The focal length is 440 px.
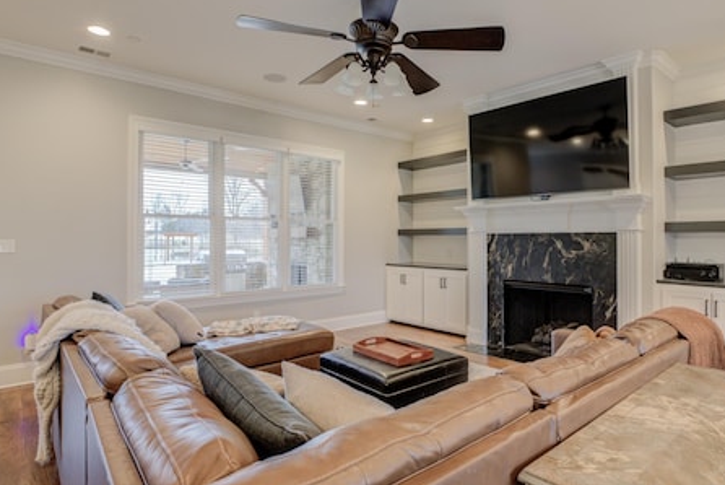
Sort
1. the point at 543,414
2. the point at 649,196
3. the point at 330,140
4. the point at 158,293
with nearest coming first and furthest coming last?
the point at 543,414 → the point at 649,196 → the point at 158,293 → the point at 330,140

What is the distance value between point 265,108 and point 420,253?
2966mm

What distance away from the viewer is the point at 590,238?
13.2 ft

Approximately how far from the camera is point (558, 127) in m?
4.16

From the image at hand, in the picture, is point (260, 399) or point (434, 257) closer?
point (260, 399)

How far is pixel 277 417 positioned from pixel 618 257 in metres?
3.63

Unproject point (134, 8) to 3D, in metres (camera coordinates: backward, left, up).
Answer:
(-3.31, 1.59, 1.65)

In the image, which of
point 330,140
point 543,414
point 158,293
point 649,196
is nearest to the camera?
point 543,414

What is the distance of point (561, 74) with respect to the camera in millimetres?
4120

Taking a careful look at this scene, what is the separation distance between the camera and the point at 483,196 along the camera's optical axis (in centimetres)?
492

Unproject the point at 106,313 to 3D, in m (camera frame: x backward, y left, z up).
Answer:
(-2.42, 1.28, -0.36)

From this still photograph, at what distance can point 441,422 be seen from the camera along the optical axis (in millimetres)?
1077

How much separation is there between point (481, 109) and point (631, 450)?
4.45 m

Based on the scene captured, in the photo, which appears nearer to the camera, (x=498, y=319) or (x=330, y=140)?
(x=498, y=319)

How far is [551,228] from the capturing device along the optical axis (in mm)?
4370

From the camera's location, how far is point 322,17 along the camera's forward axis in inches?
128

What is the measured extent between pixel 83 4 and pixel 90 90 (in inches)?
47.7

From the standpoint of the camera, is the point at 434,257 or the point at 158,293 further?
the point at 434,257

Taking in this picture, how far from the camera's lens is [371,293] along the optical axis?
6298mm

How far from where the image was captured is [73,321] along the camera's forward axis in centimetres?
232

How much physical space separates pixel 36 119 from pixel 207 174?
4.76 ft

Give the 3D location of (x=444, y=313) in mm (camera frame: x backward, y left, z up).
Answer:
(-5583, -1066, -896)

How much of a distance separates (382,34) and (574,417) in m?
2.25
